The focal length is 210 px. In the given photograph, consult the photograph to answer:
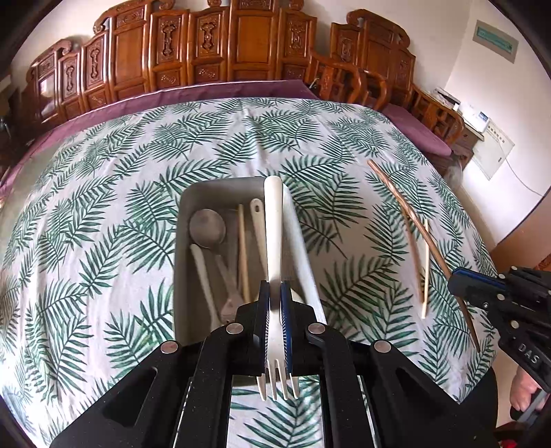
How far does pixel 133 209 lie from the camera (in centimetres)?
25.9

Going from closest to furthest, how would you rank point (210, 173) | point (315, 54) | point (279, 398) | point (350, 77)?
point (279, 398) → point (210, 173) → point (350, 77) → point (315, 54)

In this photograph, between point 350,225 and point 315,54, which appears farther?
point 315,54

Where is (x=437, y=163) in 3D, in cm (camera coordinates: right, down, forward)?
(93.4, -40.8, 90.1)

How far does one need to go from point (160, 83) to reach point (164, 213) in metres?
1.09

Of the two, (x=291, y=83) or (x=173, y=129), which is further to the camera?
(x=291, y=83)

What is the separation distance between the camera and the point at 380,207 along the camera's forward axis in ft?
1.05

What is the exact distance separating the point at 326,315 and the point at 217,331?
6.50 inches

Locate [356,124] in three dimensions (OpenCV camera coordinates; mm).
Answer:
(226, -304, 499)

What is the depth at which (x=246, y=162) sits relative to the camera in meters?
0.34

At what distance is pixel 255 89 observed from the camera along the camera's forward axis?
83.4 cm

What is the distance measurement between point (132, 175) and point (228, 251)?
236 millimetres

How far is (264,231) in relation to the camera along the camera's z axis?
0.838 ft

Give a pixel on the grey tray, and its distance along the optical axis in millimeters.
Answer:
[184,206], 217 millimeters

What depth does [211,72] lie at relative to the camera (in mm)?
858

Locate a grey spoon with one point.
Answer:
[207, 227]

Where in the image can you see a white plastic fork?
(273, 221)

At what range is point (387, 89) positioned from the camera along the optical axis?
0.60 meters

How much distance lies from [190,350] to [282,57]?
1.30 meters

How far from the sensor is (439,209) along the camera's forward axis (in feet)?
1.15
